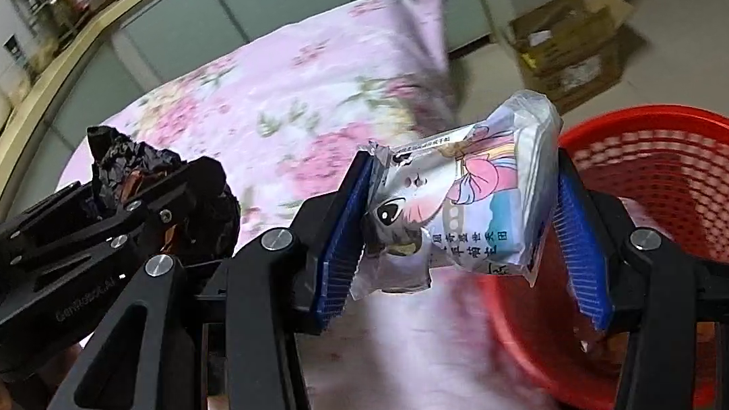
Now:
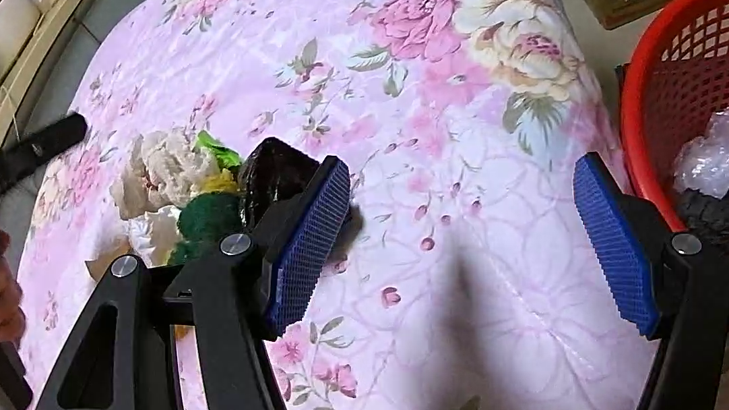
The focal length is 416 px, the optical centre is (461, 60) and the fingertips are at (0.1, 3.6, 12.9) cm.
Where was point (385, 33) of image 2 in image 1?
[302, 187]
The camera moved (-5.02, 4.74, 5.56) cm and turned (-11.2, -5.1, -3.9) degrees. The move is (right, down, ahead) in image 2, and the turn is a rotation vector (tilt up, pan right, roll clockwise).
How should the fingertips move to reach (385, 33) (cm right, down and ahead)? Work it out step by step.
Match in image 1: (302, 187)
Lens distortion: too large to triangulate
Depth by eye ≈ 25.7 cm
Right of the camera = (x − centre x) × depth / focal length = (385 − 461) × 25.7 / 416 = -4.7 cm
Down from the camera = (y − centre y) × depth / focal length = (33 − 60) × 25.7 / 416 = -1.7 cm
From the fingertips = (right, down, depth) − fingertips = (-4.7, -1.7, 25.7) − (0.1, 3.6, 12.9) = (-4.8, -5.3, 12.8) cm
Between the fingers? no
